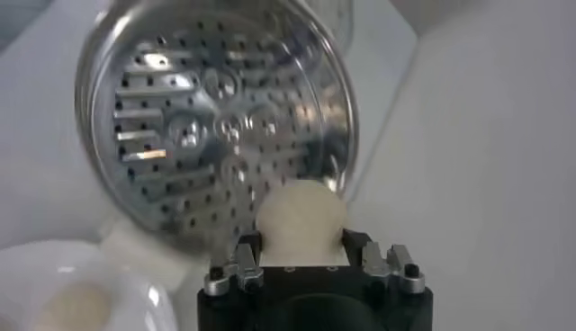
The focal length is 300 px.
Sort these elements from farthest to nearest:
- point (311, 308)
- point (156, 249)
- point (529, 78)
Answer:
point (529, 78) → point (156, 249) → point (311, 308)

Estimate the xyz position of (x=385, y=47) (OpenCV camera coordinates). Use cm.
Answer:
(23.3, -30.3, 72.1)

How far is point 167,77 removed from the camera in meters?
0.33

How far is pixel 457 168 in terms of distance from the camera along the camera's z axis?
501 mm

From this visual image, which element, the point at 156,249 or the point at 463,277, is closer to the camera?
the point at 156,249

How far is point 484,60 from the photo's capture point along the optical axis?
591mm

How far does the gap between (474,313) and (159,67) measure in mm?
478

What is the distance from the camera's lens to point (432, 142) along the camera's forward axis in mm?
575

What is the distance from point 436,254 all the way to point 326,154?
232 millimetres

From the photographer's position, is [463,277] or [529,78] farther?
[529,78]

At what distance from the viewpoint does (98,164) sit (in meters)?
0.29

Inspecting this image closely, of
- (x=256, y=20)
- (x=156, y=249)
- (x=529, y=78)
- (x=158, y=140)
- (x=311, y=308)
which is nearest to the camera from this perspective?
(x=311, y=308)

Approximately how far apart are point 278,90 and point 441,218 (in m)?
0.33

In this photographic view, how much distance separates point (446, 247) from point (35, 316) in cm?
56.4

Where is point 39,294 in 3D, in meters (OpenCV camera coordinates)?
(-0.319, 0.157, 0.373)

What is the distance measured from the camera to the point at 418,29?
81.3 cm

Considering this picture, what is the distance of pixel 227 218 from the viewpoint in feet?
1.18

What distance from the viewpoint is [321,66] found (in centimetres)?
38.3

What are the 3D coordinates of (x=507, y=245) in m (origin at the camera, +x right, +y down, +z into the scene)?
(0.283, 0.097, 0.383)

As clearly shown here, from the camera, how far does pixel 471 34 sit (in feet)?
2.18

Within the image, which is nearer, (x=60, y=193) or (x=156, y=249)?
(x=156, y=249)

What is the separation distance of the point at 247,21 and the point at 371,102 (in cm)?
39.8

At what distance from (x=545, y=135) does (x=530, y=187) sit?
0.09 m
